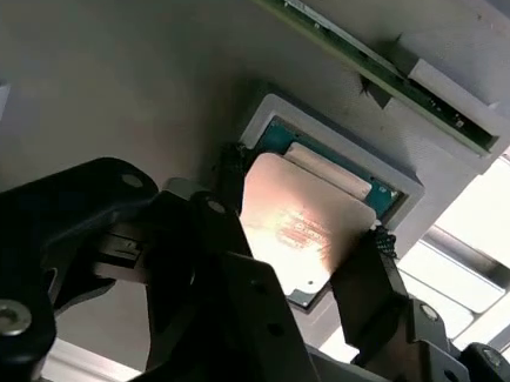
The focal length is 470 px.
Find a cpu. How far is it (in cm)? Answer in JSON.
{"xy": [301, 230], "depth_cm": 14.8}
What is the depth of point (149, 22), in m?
0.130
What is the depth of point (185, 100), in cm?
14.2
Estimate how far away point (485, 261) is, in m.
0.182
